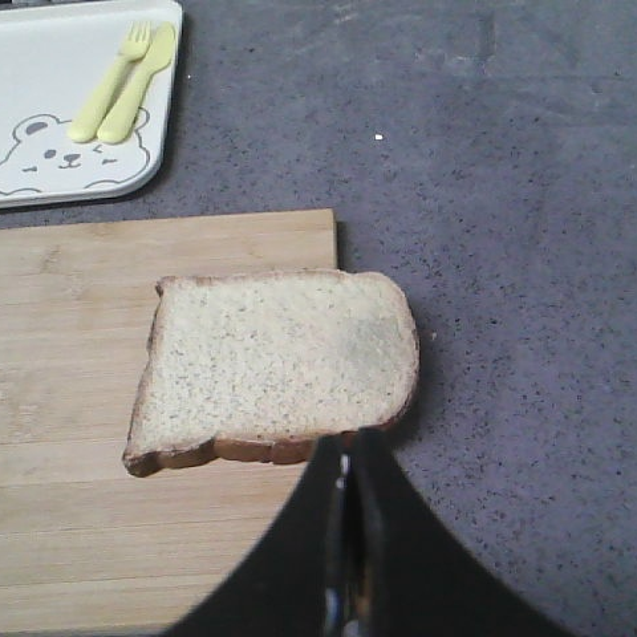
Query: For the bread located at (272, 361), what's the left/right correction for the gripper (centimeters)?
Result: 4 cm left
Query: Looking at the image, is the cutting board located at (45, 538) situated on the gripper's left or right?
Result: left
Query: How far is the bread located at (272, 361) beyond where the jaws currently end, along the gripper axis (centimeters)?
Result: 20 cm
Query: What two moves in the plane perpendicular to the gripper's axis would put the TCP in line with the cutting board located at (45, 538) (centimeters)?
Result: 14 cm left; 13 cm down
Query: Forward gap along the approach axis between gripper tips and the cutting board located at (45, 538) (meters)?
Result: 0.14 m
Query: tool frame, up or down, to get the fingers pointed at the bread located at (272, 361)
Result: down
